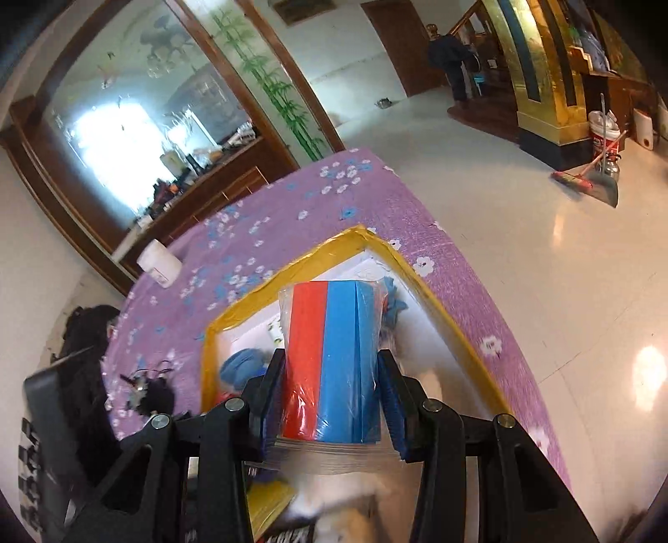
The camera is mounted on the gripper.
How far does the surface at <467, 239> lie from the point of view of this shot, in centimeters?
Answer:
118.1cm.
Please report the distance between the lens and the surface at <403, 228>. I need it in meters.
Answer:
0.301m.
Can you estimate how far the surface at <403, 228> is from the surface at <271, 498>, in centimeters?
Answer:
30.7cm.
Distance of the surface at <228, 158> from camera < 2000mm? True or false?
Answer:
True.
